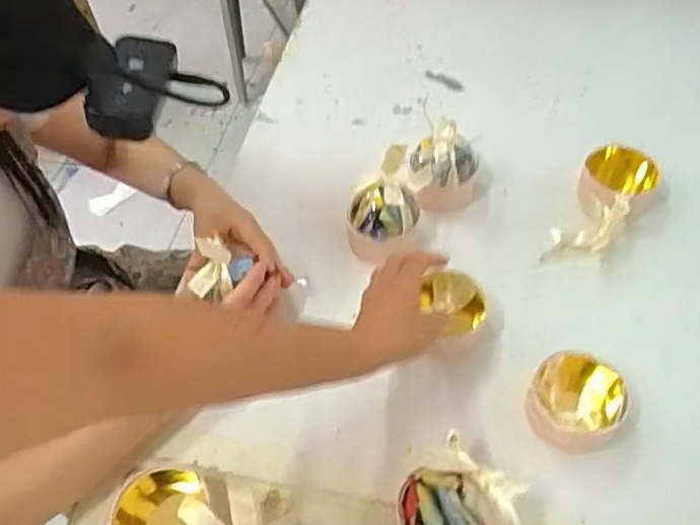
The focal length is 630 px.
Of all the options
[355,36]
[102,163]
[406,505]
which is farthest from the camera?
[355,36]

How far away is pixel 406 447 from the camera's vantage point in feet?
1.938

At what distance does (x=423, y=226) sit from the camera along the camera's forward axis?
0.702 metres

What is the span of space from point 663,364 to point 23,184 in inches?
27.83

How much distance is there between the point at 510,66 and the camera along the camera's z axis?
36.95 inches

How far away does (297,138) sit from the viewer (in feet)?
2.919

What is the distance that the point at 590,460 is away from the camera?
57.5 centimetres

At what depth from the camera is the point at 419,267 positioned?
55.7cm

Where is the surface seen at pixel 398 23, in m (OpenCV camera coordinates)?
(0.079, -0.390, 1.026)

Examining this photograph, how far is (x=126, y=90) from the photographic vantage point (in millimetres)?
455

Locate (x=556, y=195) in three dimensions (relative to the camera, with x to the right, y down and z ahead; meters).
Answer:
(0.253, -0.083, 0.770)

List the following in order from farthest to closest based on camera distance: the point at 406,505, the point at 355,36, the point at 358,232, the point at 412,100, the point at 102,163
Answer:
1. the point at 355,36
2. the point at 412,100
3. the point at 102,163
4. the point at 358,232
5. the point at 406,505

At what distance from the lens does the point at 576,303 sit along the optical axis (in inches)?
26.28

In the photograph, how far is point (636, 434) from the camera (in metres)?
0.591

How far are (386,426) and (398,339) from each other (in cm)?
12.6

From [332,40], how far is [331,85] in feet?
0.381

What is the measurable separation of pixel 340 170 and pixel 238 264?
27.8 centimetres

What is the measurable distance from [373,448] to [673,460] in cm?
27.4

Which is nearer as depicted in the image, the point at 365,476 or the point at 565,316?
the point at 365,476

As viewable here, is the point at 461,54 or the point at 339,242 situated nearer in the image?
the point at 339,242

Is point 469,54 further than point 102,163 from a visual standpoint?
Yes

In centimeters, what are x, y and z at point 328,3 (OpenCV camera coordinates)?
(-3.7, -44.3, 107.4)

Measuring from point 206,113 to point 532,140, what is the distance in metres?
1.459
